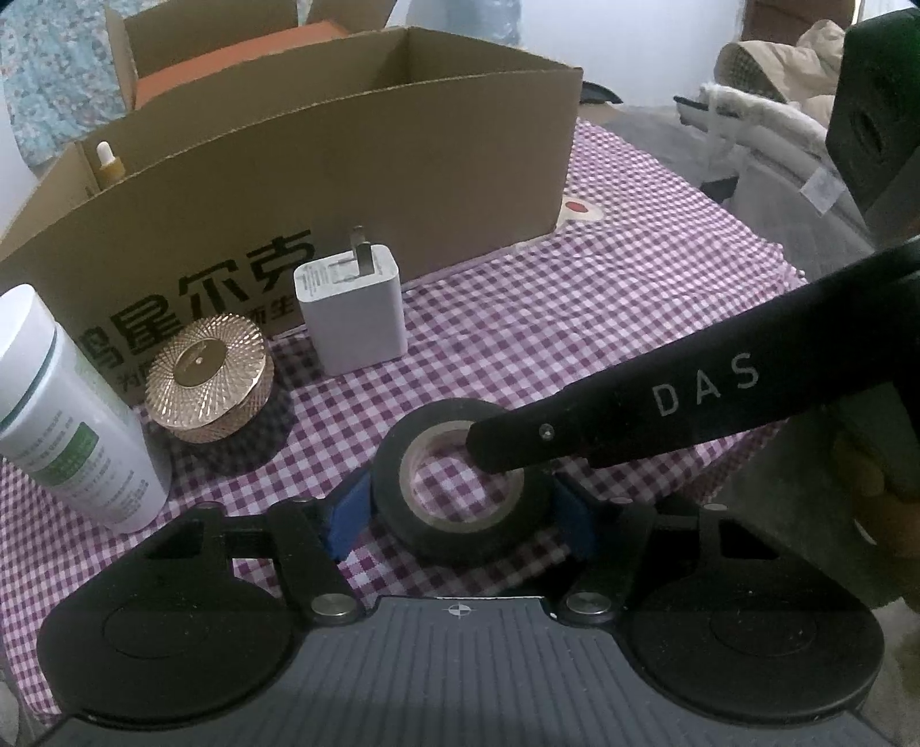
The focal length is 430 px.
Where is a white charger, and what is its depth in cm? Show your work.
Location: (349, 294)
Edges: (305, 322), (400, 292)
Span in pixels = sqrt((400 - 305)^2 + (322 - 292)^2) = 100 px
Real span: about 4.0 cm
Distance from the camera = focal length * real span / span in pixels = 430 * 4.0 / 100 = 17.2 cm
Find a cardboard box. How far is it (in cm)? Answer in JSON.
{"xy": [436, 141], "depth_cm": 16.9}
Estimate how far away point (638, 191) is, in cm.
30.2
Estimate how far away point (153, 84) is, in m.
0.45
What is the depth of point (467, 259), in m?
0.24
